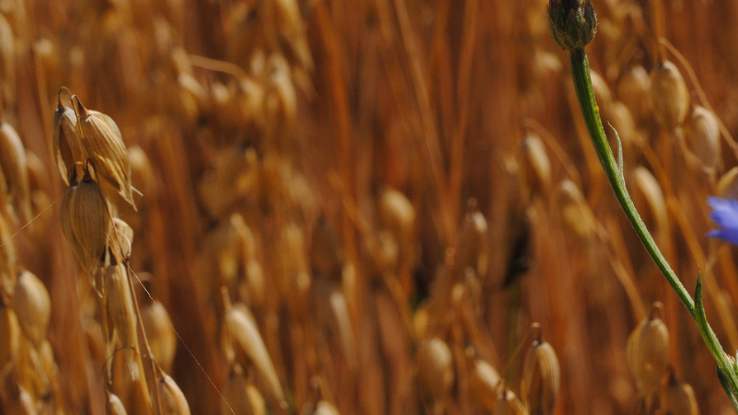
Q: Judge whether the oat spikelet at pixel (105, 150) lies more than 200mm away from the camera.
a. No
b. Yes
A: b
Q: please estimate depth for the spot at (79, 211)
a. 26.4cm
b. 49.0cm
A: a
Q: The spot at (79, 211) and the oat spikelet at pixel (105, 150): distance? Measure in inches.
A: 0.5in.
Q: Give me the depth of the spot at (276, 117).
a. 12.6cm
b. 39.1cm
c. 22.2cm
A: b
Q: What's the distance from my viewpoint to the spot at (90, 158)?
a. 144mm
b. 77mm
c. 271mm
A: c
